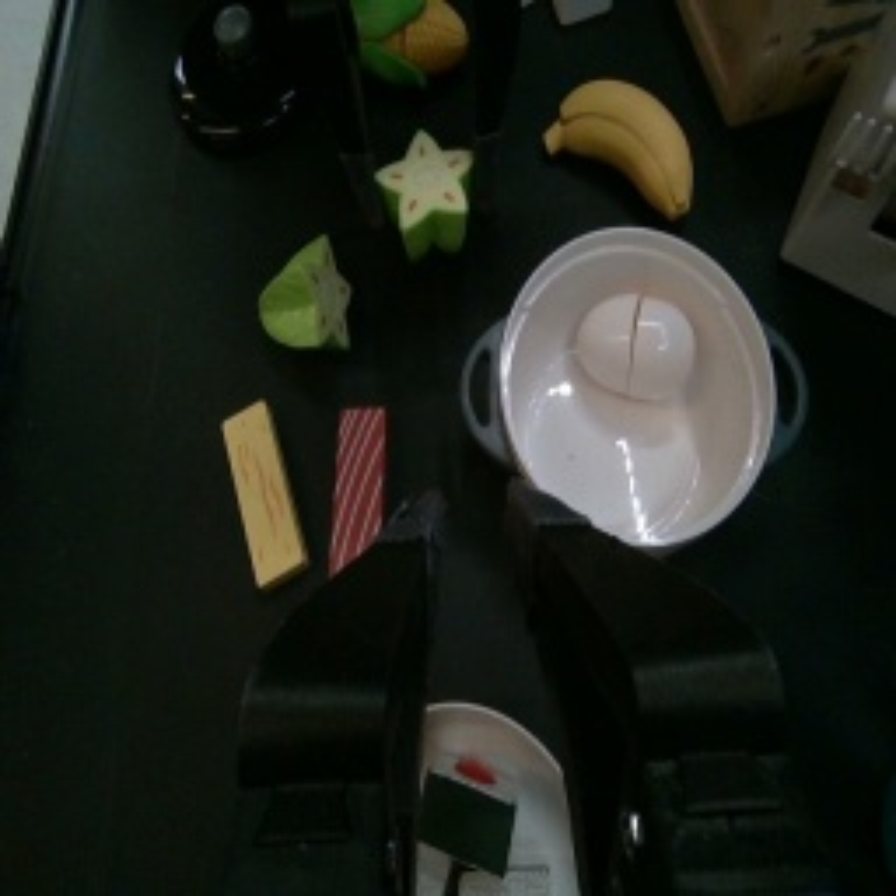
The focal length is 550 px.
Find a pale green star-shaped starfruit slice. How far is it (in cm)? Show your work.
Pixel: (302, 306)
Endpoints: (264, 292), (348, 292)
Size in pixels = 348 - 264 = 84 px
Real size ≈ 4.5 cm
Distance from the camera = focal length · real size / size in pixels = 550 · 4.5 / 84 = 29.5 cm
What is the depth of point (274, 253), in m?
0.336
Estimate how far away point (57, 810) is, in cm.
24.4
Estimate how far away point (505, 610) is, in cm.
25.6
